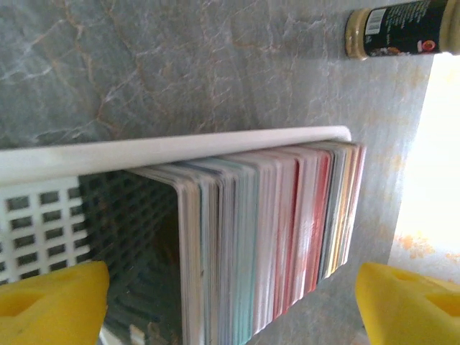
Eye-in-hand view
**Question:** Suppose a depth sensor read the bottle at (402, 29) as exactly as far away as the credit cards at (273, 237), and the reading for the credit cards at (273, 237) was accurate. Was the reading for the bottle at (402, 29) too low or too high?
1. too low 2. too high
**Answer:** 1. too low

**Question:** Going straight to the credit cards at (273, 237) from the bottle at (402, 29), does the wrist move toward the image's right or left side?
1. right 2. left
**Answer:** 2. left

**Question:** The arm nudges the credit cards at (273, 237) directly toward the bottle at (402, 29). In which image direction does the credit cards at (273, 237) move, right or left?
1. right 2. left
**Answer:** 1. right

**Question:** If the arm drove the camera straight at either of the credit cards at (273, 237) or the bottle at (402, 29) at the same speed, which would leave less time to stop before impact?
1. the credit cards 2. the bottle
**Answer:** 1. the credit cards

